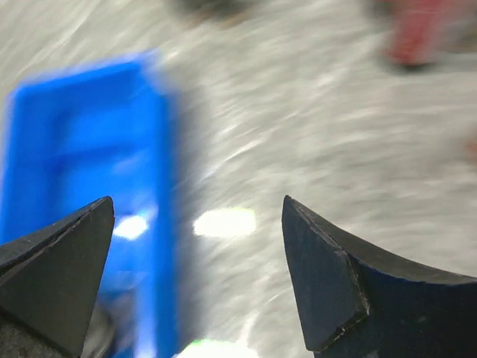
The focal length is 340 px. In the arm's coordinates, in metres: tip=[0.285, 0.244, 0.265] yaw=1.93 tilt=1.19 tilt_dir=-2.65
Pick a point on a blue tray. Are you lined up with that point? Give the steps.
Blue tray: at (89, 137)
Spot straight below the gripper: (271, 245)
Gap right in the image ≈ -0.253 m
Gap up in the image ≈ 0.154 m
Image right, in the arm's axes = (cos(yaw), sin(yaw)) = (cos(1.93), sin(1.93)) = (-0.352, 0.936)
Image up, in the arm's axes = (-sin(yaw), cos(yaw)) = (-0.936, -0.352)
Move = gap right × image right + gap up × image up = -0.253 × (-0.352, 0.936) + 0.154 × (-0.936, -0.352) = (-0.055, -0.291) m
New position = tip + move = (0.285, 0.244) + (-0.055, -0.291) = (0.230, -0.047) m
Length of the move = √((-0.055)² + (-0.291)²) = 0.296 m
Lined up (within 0.02 m)? 0.296 ≥ 0.02, so no
